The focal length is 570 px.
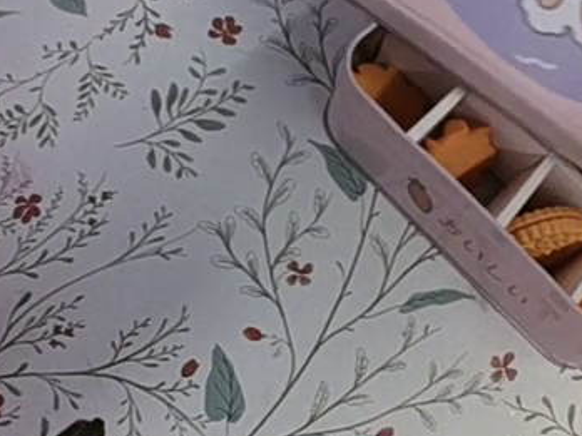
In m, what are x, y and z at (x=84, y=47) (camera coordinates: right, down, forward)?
(-0.104, -0.082, 0.262)

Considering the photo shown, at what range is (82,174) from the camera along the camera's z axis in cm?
24.9

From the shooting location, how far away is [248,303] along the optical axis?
24.2 centimetres

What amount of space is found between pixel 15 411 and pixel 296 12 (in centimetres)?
23.2

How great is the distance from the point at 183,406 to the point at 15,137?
0.145 m

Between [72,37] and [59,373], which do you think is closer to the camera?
[59,373]

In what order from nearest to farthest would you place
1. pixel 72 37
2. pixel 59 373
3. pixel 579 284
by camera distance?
pixel 579 284 < pixel 59 373 < pixel 72 37

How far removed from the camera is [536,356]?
24.5cm

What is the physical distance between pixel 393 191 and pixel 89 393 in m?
0.159

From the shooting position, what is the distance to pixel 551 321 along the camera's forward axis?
0.217 metres

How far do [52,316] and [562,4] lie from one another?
259 mm

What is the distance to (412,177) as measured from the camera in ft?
0.734

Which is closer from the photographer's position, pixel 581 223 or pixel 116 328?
pixel 581 223

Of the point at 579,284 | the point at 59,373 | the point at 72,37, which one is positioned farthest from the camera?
the point at 72,37

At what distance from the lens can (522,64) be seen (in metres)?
0.203

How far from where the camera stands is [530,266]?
19.7cm

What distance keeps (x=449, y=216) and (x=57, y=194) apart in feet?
0.563

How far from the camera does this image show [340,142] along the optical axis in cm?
25.3

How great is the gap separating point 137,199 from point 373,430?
0.144 m

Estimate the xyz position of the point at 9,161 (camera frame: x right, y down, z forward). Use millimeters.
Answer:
(-134, -24, 247)

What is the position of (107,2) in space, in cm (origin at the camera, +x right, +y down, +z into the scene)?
(-9.6, -10.8, 26.9)

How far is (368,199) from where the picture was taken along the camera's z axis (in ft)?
0.839
